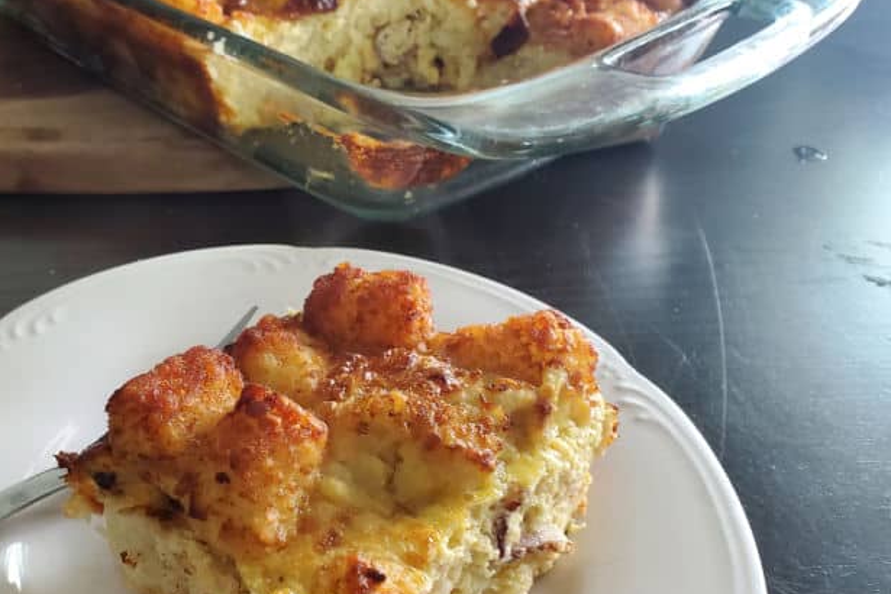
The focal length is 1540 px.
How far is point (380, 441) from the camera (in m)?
0.343
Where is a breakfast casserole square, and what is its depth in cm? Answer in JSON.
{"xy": [349, 481], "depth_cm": 33.9}
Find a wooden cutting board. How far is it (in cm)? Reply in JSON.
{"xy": [45, 123], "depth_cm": 50.1}
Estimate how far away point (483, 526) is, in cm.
34.0
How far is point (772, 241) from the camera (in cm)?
49.0
